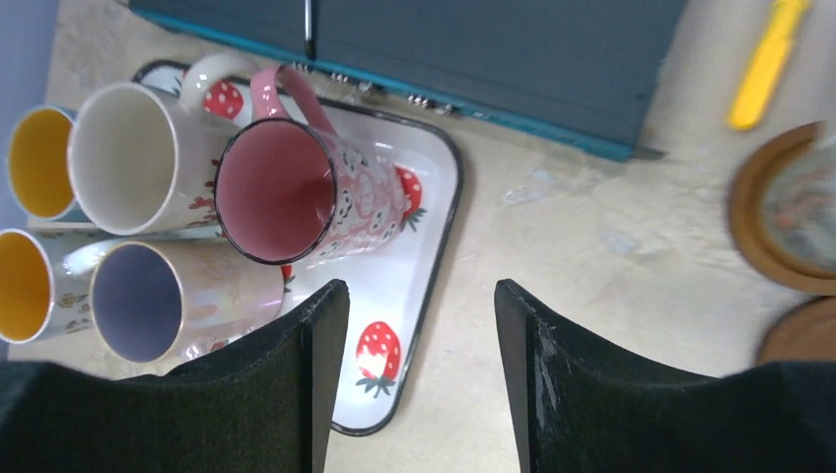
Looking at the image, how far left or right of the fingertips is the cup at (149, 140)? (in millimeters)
200 millimetres left
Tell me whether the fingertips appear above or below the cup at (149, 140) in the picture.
below
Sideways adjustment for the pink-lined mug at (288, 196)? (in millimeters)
96 millimetres left
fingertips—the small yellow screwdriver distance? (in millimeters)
280 millimetres
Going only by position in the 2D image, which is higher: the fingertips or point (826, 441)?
the fingertips
